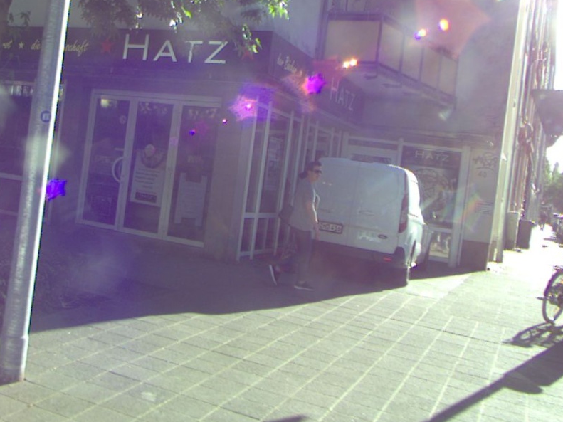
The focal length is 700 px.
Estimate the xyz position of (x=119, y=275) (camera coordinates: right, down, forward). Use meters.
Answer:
(-2.04, 0.80, 8.78)

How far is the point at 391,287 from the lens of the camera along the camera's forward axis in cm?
1159

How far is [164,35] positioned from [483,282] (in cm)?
781

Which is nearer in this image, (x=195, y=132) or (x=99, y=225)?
(x=99, y=225)

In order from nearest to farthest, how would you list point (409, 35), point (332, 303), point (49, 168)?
point (49, 168)
point (332, 303)
point (409, 35)

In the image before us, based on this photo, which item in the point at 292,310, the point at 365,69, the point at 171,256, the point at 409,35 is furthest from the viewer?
the point at 409,35

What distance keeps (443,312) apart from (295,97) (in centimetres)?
386

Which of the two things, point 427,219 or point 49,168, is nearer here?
point 49,168

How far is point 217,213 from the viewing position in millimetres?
10914

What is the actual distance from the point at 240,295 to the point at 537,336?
3.55 meters

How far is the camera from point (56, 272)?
6.65 metres

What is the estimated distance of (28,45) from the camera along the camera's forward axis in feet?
37.5

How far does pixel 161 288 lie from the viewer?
8.33m

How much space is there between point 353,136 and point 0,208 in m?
8.02

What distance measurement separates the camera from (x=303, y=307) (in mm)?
8792

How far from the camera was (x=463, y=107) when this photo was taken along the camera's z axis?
56.4 ft

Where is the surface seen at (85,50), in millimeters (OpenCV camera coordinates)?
(-3213, -2546, 11163)

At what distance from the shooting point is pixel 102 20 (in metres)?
7.77

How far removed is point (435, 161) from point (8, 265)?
11.9 meters

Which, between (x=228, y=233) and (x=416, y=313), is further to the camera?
(x=228, y=233)

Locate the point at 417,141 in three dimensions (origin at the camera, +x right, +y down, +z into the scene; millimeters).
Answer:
(2876, -1478, 16362)

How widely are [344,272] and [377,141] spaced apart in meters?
4.90

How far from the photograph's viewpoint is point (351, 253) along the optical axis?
1145 centimetres
